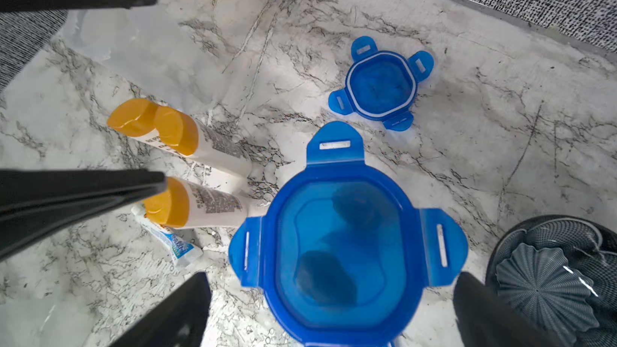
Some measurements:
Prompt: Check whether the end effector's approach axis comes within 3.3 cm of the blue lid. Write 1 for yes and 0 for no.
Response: 1

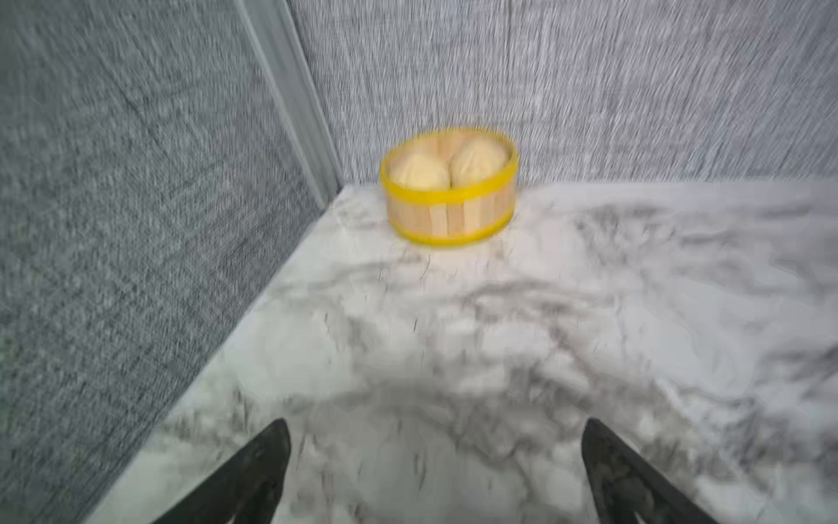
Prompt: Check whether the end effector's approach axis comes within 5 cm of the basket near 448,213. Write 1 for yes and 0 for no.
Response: 1

